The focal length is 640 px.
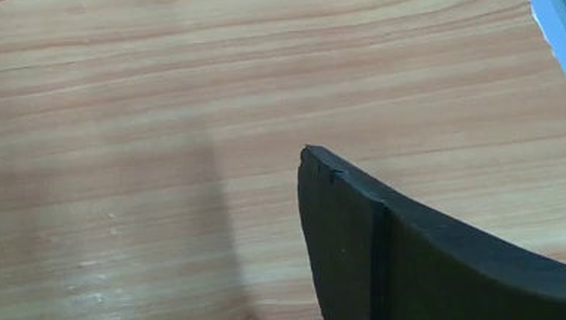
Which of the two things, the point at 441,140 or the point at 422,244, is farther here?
the point at 441,140

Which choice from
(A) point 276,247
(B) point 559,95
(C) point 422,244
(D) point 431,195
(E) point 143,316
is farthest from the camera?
(B) point 559,95

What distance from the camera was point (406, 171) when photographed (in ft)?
0.759

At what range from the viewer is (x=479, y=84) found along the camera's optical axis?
0.255m

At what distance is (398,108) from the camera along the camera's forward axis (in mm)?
238

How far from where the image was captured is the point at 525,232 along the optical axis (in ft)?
0.793

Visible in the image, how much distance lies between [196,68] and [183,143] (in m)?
0.027

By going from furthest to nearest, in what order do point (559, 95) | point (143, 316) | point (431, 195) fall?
point (559, 95) → point (431, 195) → point (143, 316)

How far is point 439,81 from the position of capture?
9.77 inches

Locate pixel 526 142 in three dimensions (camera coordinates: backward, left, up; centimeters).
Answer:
(-25.4, -8.6, 0.8)

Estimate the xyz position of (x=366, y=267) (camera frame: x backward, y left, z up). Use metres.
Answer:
(-0.115, -0.013, -0.018)

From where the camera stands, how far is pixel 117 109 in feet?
0.650

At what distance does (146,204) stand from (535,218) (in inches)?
5.35

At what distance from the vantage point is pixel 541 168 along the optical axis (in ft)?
0.829

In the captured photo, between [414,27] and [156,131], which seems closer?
[156,131]

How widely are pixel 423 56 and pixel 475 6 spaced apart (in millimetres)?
36

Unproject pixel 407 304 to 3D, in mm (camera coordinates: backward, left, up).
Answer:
(-99, -17, -20)

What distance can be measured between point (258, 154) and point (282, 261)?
0.113 ft

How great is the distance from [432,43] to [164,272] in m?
0.134

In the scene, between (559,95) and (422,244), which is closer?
(422,244)

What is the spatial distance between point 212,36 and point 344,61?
4.9 cm

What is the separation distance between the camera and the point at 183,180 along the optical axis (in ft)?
0.656

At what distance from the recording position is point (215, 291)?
195 millimetres
